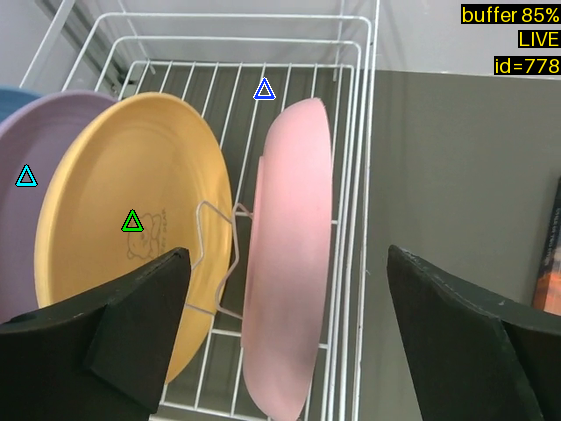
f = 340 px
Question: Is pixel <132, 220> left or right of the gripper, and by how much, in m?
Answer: I'd say 0.105 metres to the left.

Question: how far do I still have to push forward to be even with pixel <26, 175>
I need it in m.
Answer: Still 0.067 metres.

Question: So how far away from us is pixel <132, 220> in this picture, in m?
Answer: The camera is 0.231 metres from pixel <132, 220>.

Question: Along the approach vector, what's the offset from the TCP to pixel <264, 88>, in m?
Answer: I'd say 0.297 metres.

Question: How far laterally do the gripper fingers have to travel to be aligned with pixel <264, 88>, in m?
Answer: 0.029 metres to the left, roughly.

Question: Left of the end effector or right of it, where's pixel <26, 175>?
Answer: Left, I think.

